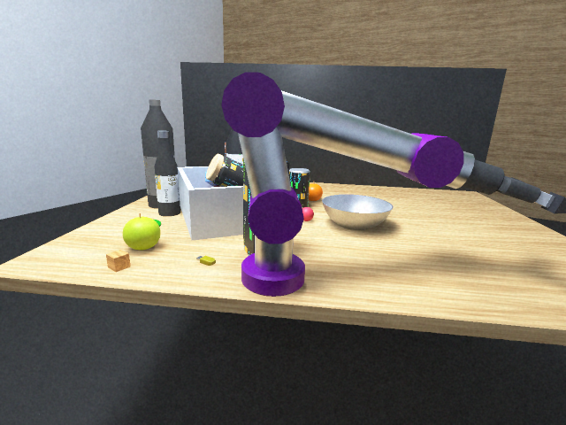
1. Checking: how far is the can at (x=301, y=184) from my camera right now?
96.1 centimeters
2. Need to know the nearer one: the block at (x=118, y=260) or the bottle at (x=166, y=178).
The block
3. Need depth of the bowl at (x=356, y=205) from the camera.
93.3 centimeters
